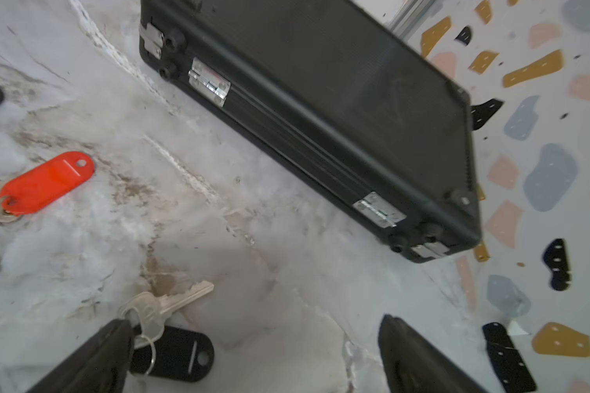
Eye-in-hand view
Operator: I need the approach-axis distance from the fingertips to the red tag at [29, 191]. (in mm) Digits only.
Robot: 67
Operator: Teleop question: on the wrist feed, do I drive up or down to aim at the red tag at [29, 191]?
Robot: up
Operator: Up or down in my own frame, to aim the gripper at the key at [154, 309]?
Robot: down
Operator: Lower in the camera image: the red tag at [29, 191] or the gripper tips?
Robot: the gripper tips
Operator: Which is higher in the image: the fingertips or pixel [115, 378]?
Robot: the fingertips
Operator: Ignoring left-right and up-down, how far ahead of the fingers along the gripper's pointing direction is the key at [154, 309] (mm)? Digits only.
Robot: 39
